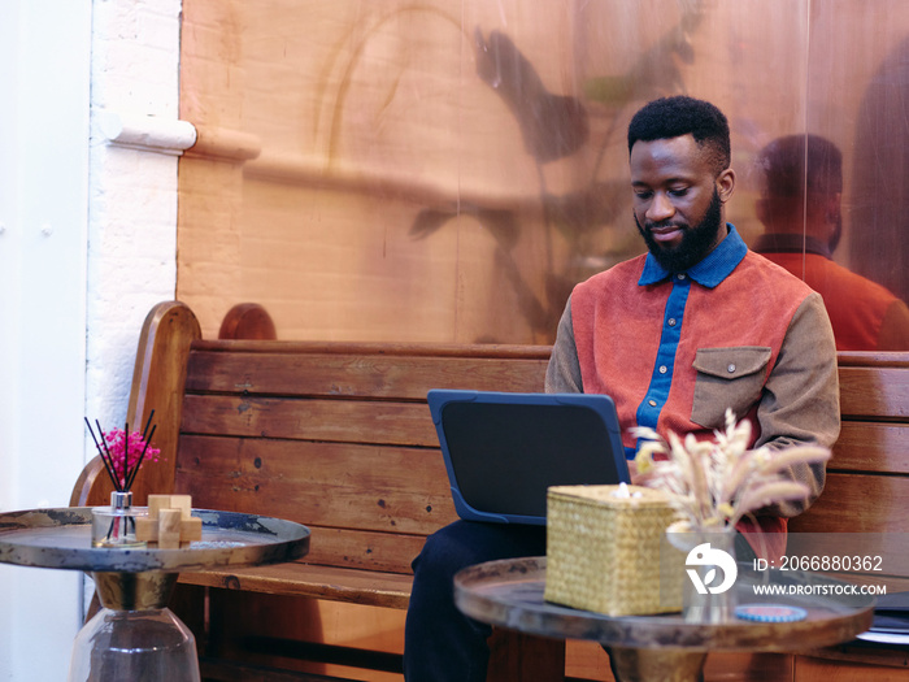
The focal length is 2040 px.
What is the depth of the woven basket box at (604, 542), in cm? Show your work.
Endpoints: (546, 551), (680, 552)
Actual size ≈ 15.4 cm
Size in the image = √((680 − 546)² + (552 − 551)²) = 134 px
Depth = focal length × actual size ÷ size in the image = 2040 × 15.4 ÷ 134 = 234.4 cm
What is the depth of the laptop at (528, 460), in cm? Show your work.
Endpoints: (443, 455), (626, 463)
Actual size ≈ 24.0 cm
Size in the image = √((626 − 443)² + (463 − 455)²) = 183 px
Depth = focal length × actual size ÷ size in the image = 2040 × 24.0 ÷ 183 = 267.5 cm
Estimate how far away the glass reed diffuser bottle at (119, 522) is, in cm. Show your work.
Endpoints: (118, 491), (118, 547)
Actual size ≈ 7.8 cm
Size in the image = 547 − 491 = 56 px
Depth = focal length × actual size ÷ size in the image = 2040 × 7.8 ÷ 56 = 284.1 cm
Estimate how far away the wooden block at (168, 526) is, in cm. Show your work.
Endpoints: (170, 508), (168, 548)
Actual size ≈ 5.5 cm
Size in the image = √((170 − 168)² + (548 − 508)²) = 40 px
Depth = focal length × actual size ÷ size in the image = 2040 × 5.5 ÷ 40 = 280.5 cm
